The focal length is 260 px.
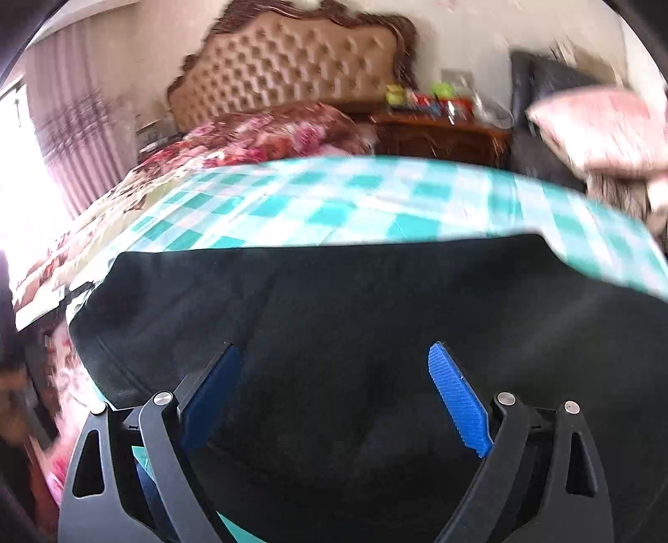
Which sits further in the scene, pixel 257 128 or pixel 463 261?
pixel 257 128

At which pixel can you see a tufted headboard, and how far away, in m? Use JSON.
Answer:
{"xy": [292, 67], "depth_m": 1.135}

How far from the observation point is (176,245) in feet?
1.195

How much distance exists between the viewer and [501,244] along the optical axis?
21.6cm

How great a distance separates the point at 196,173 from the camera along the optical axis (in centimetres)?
65.6

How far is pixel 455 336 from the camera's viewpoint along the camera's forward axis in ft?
0.560

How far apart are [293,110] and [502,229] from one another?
4.001 ft

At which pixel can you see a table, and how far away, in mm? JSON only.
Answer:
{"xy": [317, 205], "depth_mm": 364}

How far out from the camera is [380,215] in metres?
0.320

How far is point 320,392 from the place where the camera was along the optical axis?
15.9cm

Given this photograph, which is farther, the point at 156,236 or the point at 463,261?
the point at 156,236

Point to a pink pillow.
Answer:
(597, 125)

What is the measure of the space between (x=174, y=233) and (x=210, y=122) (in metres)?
1.466

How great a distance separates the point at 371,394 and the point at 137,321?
275 mm

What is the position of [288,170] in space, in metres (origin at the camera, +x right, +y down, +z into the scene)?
(-0.103, -0.229, 0.516)

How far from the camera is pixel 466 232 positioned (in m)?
0.271

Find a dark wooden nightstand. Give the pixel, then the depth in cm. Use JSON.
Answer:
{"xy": [443, 134], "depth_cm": 83.4}

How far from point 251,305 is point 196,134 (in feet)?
5.246

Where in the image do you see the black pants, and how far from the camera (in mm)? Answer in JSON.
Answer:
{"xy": [334, 326], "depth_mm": 197}

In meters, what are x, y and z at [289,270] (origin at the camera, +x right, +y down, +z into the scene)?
(-0.046, -0.006, 0.252)

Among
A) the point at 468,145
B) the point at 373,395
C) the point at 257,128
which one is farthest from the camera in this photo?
the point at 257,128

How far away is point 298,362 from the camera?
17.8 centimetres
